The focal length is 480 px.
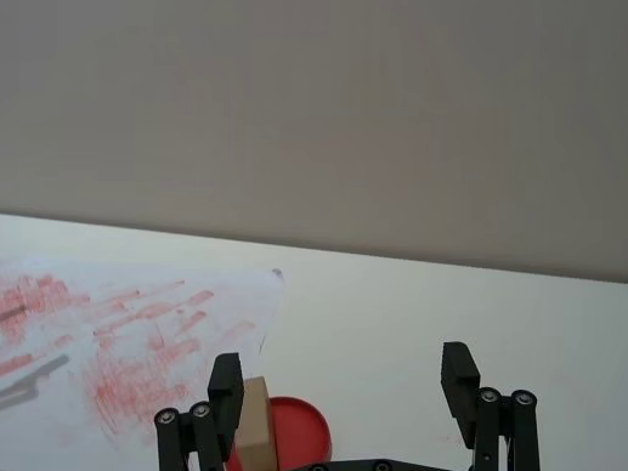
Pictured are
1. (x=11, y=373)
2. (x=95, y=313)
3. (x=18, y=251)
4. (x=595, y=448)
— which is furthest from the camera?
(x=18, y=251)

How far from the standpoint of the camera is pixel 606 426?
11.51 inches

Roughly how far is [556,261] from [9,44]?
522 mm

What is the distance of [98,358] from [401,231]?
0.266 metres

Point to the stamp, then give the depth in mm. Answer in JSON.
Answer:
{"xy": [256, 427], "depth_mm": 252}

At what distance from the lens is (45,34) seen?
42.3cm

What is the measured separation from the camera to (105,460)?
29.5cm

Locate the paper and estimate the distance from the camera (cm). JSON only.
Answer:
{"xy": [124, 349], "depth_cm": 36.7}

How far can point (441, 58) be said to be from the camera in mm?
339

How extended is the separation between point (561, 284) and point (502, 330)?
0.247ft

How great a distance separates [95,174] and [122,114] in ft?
0.264

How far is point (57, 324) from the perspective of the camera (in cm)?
39.1

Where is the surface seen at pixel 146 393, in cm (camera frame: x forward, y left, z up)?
(33.3, 11.6, -11.0)

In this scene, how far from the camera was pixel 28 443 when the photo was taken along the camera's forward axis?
1.005ft

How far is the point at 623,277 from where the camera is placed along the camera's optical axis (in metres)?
0.388

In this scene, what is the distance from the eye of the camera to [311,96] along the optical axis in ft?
1.261

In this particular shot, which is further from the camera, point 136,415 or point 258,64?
point 258,64

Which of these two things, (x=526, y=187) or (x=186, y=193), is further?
(x=186, y=193)

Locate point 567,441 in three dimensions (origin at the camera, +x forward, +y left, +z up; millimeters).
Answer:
(288, -157, -128)
